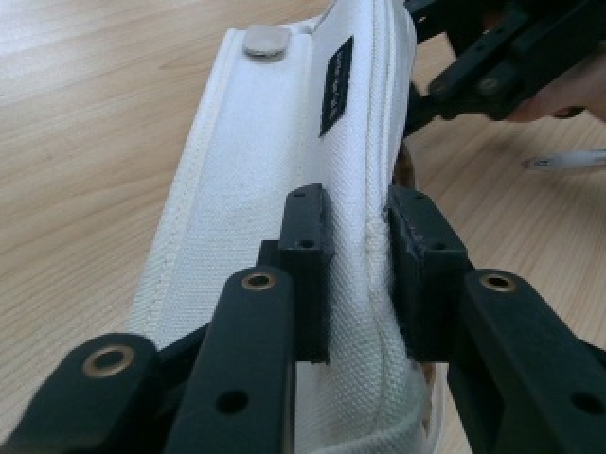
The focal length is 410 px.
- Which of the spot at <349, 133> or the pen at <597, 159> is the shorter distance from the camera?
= spot at <349, 133>
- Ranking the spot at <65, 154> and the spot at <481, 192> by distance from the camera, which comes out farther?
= spot at <481, 192>
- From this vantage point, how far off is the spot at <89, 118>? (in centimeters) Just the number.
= 21.4
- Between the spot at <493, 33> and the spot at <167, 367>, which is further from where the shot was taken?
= spot at <493, 33>
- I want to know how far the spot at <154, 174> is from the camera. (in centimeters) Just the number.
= 20.2
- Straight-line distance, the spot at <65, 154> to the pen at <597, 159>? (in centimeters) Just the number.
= 33.0
